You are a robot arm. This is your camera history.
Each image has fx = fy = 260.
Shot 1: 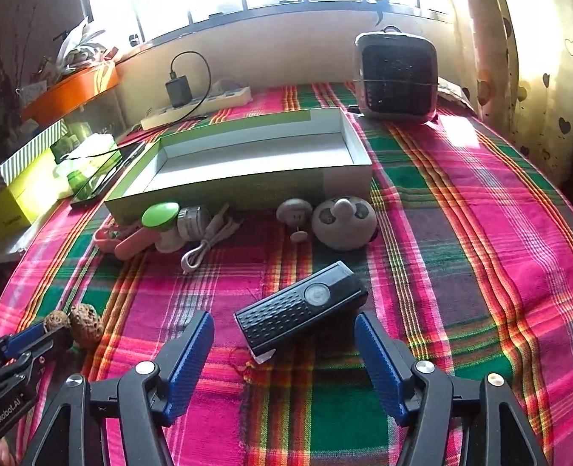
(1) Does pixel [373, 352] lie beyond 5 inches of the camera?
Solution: no
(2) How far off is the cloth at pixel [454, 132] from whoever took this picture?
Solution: 11.9 inches
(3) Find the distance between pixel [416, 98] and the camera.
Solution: 11.3 inches
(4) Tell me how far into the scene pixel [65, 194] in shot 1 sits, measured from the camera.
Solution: 13.0 inches
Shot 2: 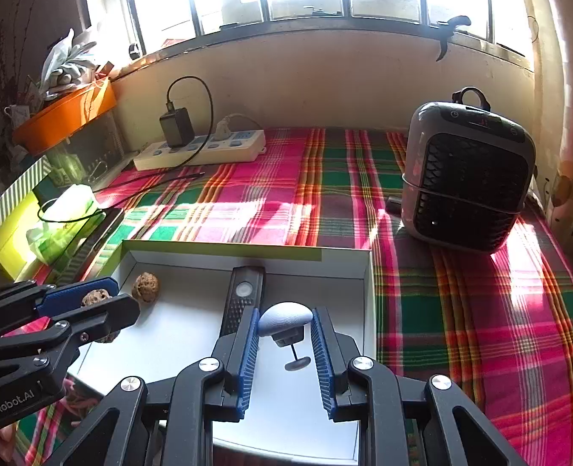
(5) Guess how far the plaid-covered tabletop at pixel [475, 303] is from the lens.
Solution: 6.9 inches
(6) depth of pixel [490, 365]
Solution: 5.3 inches
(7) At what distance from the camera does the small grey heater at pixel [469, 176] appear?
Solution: 6.5 inches
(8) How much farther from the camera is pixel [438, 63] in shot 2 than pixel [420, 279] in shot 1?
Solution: 7.1 inches
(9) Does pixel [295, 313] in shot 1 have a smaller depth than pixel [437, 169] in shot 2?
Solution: yes
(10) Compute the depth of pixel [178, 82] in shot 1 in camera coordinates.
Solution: 18.1 inches
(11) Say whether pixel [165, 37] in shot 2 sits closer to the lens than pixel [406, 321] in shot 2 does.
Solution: no
